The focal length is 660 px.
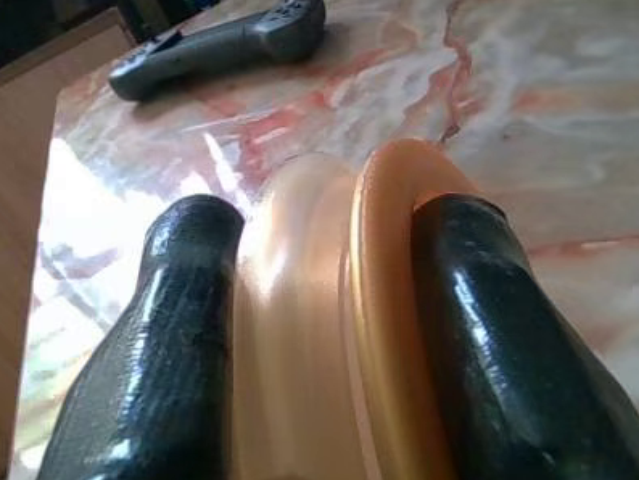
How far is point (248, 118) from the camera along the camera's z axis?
42.5cm

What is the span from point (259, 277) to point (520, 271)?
0.032 metres

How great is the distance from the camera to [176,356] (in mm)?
67

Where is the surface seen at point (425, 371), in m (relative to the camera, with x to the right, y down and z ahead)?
(0.012, 0.015, 0.076)

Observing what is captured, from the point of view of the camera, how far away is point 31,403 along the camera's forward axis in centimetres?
30.2

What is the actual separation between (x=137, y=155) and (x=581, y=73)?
0.291 meters

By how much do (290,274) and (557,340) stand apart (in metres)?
0.033

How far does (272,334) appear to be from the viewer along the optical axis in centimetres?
8.2

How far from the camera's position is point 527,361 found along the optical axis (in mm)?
66

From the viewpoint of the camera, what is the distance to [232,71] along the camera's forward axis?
499 millimetres

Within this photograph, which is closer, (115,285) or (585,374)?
(585,374)

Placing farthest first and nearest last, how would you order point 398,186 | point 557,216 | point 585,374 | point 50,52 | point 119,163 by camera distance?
1. point 50,52
2. point 119,163
3. point 557,216
4. point 398,186
5. point 585,374

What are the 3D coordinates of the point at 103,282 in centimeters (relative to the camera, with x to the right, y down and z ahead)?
(-11.6, 2.3, 34.9)

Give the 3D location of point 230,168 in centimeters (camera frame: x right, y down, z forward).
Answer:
(-5.2, -4.2, 38.2)

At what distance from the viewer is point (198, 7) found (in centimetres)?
86.7

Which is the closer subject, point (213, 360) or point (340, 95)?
point (213, 360)

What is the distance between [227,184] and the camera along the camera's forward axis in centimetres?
37.0

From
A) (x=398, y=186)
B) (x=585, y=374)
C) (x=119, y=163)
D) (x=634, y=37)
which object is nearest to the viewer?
(x=585, y=374)

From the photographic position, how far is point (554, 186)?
266 mm

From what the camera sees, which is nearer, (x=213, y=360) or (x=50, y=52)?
(x=213, y=360)

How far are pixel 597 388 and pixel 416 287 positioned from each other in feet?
0.077

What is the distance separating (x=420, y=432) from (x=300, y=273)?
0.026m
